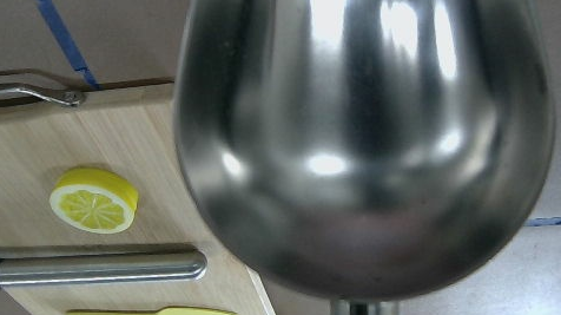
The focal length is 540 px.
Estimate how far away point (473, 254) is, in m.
0.136
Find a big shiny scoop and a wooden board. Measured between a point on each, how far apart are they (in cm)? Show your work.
Big shiny scoop: at (364, 77), depth: about 13.4 cm
Wooden board: at (11, 195), depth: about 41.1 cm
Gap in the image plane: about 25.2 cm
Depth gap = 41.1 - 13.4 = 27.7 cm
Straight-line distance = sqrt(gap in the image plane^2 + depth gap^2) = sqrt(25.2^2 + 27.7^2) = 37.4 cm
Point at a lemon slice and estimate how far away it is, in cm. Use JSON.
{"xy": [92, 199], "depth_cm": 38.9}
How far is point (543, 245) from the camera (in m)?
0.470
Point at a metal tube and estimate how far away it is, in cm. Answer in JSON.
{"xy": [92, 267], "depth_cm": 45.2}
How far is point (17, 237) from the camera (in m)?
0.453
